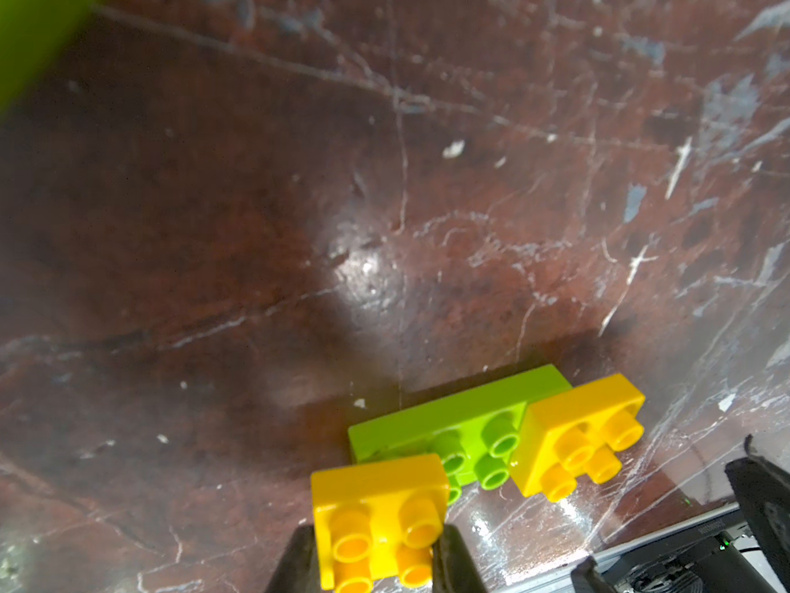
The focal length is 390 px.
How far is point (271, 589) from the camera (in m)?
0.07
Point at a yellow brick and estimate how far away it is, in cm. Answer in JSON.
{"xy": [380, 515], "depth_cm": 8.6}
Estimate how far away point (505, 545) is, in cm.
20.0
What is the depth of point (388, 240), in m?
0.07
